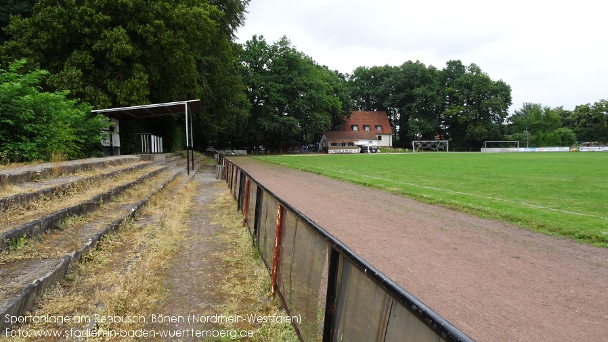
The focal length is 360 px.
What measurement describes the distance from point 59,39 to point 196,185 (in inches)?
438

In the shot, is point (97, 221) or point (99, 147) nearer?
point (97, 221)

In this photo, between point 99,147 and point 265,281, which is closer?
point 265,281

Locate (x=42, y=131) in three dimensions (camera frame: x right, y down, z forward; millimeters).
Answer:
(-6755, -1014, 9227)

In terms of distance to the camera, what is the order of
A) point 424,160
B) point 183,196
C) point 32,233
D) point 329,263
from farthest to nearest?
point 424,160 > point 183,196 > point 32,233 > point 329,263

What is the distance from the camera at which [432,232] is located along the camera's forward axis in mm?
7195

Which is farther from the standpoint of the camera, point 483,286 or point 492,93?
point 492,93

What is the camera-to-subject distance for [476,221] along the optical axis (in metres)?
8.21

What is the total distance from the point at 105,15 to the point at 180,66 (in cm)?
426

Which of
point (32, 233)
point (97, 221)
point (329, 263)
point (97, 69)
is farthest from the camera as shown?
point (97, 69)

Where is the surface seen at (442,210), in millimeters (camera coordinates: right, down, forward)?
(3677, 1061, 9492)

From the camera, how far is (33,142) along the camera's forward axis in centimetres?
905

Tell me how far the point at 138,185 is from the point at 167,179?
3.27 m

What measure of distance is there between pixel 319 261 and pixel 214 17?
27.5 m

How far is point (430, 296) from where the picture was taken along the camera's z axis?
13.4 ft

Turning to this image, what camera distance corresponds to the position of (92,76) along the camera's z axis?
1827cm

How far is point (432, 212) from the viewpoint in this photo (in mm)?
9297

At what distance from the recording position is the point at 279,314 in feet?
11.9

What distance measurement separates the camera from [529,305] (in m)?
3.96

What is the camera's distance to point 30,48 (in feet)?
59.0

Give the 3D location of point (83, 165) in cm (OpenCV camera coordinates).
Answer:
(-535, -13, 867)

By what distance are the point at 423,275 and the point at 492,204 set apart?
6369 mm

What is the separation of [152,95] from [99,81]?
191 inches
